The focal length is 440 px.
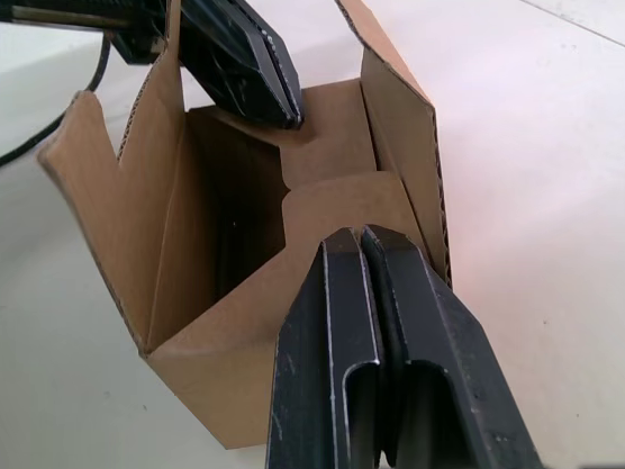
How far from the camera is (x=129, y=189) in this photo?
91mm

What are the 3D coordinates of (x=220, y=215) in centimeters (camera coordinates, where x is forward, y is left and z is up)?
(17.5, 3.7, 0.8)

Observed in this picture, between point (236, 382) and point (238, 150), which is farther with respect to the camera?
point (238, 150)

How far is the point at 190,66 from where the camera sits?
15.6 centimetres

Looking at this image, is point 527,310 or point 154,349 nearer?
point 154,349

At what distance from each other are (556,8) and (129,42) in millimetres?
275

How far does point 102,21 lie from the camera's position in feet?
0.492

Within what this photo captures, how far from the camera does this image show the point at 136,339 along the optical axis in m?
0.090

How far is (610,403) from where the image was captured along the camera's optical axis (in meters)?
0.138

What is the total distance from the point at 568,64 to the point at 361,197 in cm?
20.4

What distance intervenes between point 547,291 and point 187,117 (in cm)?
14.5

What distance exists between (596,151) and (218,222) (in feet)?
0.572

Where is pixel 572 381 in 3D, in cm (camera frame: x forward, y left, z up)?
(14.3, -8.5, -4.8)

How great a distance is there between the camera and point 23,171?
0.273 m

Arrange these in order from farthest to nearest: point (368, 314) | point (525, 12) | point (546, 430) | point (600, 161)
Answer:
point (525, 12)
point (600, 161)
point (546, 430)
point (368, 314)

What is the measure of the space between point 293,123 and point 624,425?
0.457ft

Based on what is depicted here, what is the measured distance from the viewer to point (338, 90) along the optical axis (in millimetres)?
152

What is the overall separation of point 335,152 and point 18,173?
9.10 inches

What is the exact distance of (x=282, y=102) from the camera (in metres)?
0.140

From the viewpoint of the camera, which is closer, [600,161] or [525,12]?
[600,161]

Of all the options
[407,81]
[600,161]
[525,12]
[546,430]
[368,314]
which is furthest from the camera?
[525,12]

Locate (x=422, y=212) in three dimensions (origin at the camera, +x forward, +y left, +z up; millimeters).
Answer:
(106, -26, 5)

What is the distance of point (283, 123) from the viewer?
142 millimetres
